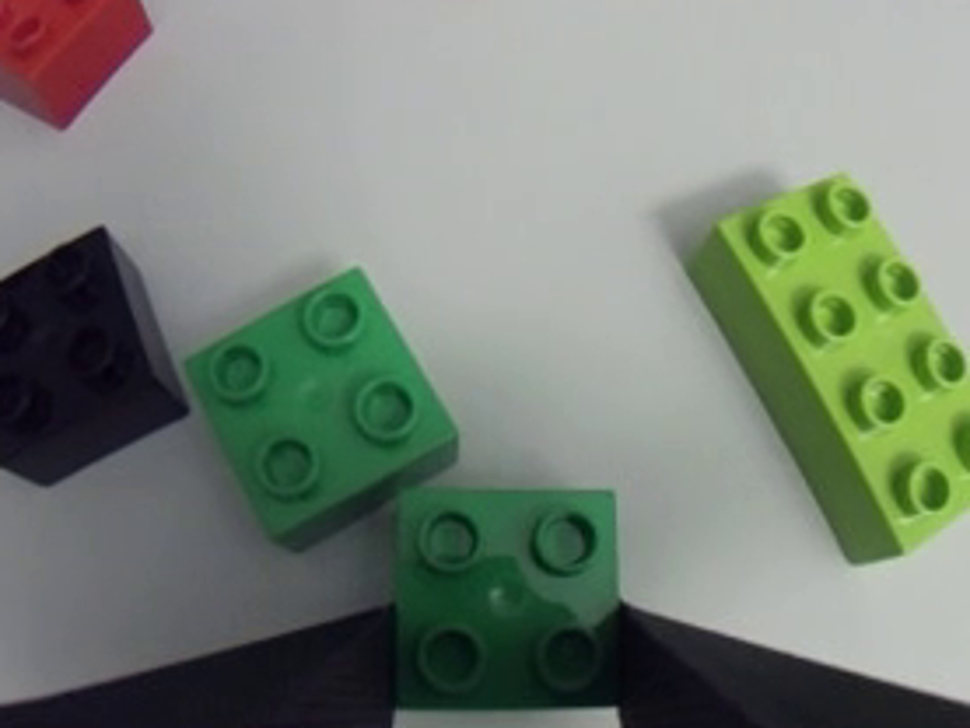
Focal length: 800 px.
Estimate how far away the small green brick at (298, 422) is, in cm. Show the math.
Real size ≈ 3.2 cm
Endpoints: (227, 463), (416, 356)
Apparent size = √((416 − 227)² + (463 − 356)²) = 217 px
Distance = focal length × real size / apparent size = 800 × 3.2 / 217 = 11.8 cm
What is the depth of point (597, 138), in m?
0.15
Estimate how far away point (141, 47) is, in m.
0.15
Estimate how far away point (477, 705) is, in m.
0.10
